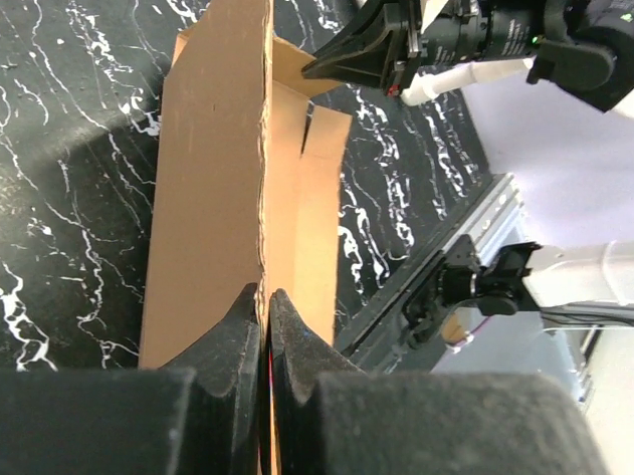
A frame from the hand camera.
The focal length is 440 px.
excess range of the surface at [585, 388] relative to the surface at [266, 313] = 92.1 cm
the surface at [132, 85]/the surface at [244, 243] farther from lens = the surface at [132, 85]
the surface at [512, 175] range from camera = 84.6 cm
